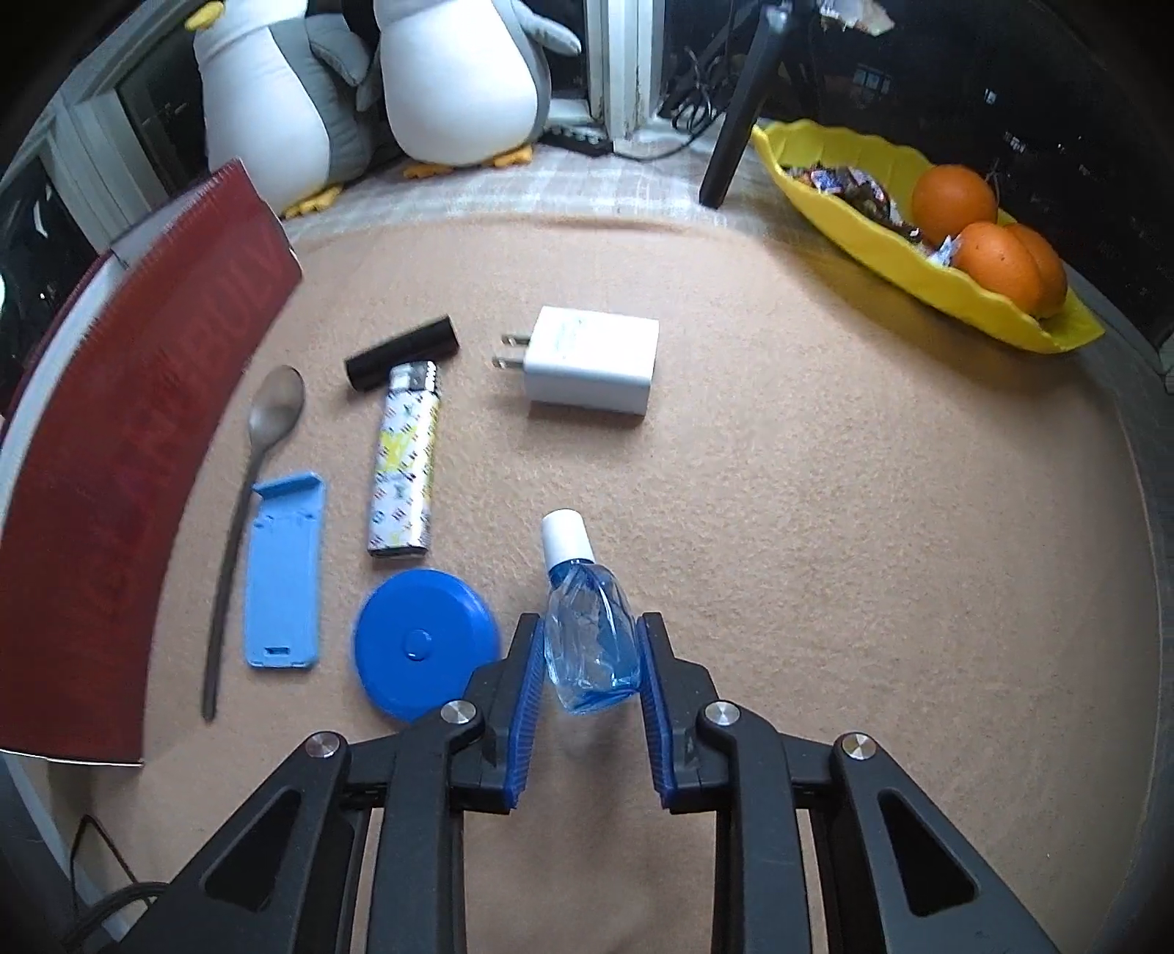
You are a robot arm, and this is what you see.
**Question:** Hey, which is nearer the camera, the blue disc or the white charger?
**Answer:** blue disc

**Question:** what is distance of the lighter to the camera
(in cm)
**Answer:** 15.2

**Question:** Compare the yellow fruit tray with the white cap: which one is closer to the camera?
**Answer:** white cap

